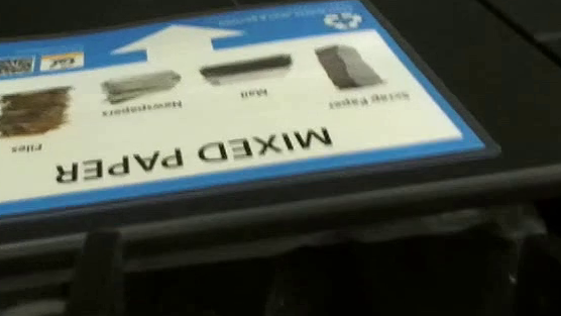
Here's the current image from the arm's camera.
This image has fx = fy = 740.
Checking the spot at pixel x=167, y=227 against the spot at pixel x=116, y=267, the farther from the camera turns out to be the spot at pixel x=167, y=227.
Checking the spot at pixel x=114, y=274 against the spot at pixel x=283, y=241, the farther from the camera turns out to be the spot at pixel x=283, y=241.
Checking the spot at pixel x=165, y=232 against the spot at pixel x=418, y=41, the farther from the camera turns out to be the spot at pixel x=418, y=41.
The distance from the camera to the spot at pixel x=308, y=38 is 507 millimetres.
The spot at pixel x=116, y=267 lies at a distance from the spot at pixel x=165, y=232 of about 208 millimetres.
